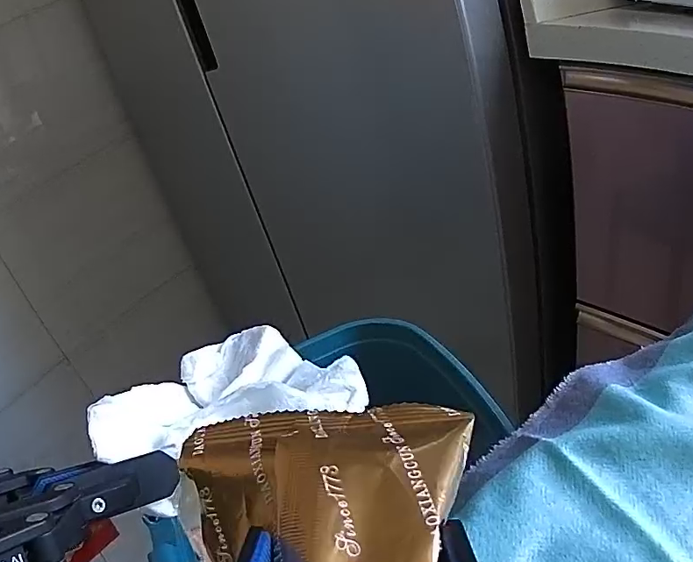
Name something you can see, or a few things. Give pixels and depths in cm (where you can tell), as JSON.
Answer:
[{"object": "gold snack packet", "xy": [347, 557], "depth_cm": 9.8}, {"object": "bin", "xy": [400, 346], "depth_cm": 35.5}, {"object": "tissue", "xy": [242, 381]}]

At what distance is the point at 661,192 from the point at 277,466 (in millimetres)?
562

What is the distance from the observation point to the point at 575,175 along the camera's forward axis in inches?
23.81

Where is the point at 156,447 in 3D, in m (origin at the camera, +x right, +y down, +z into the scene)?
(-0.077, 0.064, 0.199)

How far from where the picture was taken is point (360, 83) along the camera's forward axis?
663 millimetres

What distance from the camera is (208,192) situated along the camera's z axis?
1.168 meters

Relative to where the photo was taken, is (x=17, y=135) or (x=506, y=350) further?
(x=17, y=135)

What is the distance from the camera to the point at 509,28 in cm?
54.7

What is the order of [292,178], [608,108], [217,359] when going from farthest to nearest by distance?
[292,178]
[608,108]
[217,359]

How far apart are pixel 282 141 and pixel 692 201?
61.5cm

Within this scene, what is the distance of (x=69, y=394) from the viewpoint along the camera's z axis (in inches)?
51.11

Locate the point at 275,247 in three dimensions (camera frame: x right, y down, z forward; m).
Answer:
(-0.145, -0.070, 1.095)

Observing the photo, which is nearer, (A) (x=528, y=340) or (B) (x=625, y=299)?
(B) (x=625, y=299)

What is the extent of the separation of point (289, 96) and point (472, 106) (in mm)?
331

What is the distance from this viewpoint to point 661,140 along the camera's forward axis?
0.489 m

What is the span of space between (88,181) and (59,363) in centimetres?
47.9

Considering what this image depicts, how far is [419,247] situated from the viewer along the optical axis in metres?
0.760

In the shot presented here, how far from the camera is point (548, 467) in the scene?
0.168m
